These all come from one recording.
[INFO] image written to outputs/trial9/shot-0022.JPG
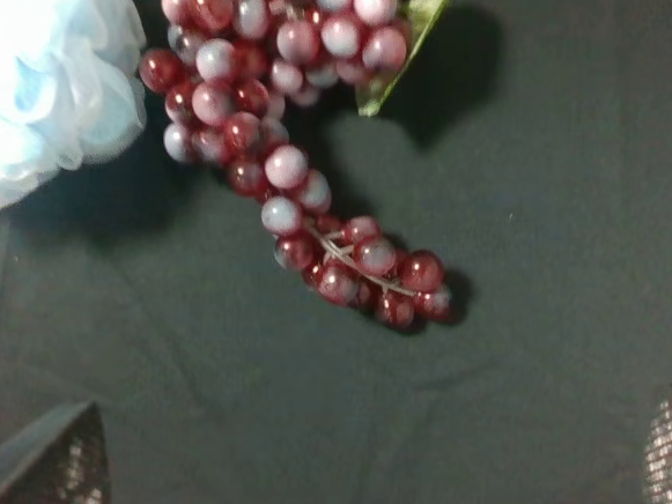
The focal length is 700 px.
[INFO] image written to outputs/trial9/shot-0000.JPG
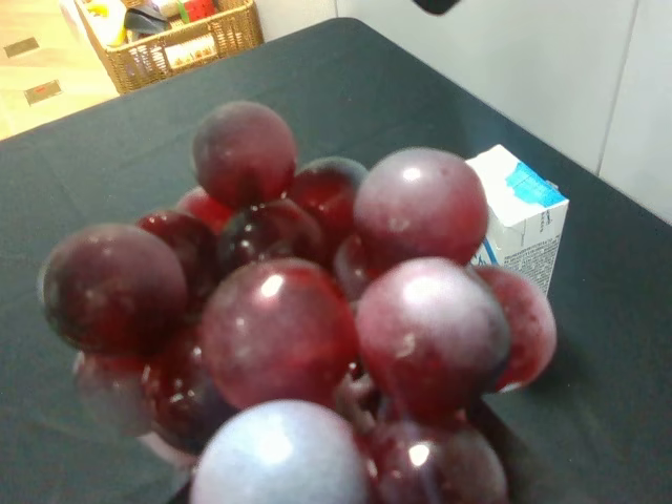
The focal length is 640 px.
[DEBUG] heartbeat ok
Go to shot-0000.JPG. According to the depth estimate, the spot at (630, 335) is 41 centimetres from the camera.
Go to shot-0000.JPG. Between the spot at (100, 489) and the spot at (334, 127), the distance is 35 centimetres.
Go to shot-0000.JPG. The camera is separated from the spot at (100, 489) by 36 centimetres.
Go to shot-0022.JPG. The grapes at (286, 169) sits 32 centimetres from the camera.
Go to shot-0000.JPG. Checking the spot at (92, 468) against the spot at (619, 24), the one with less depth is the spot at (92, 468).
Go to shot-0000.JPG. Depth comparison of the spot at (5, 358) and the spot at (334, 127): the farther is the spot at (334, 127).
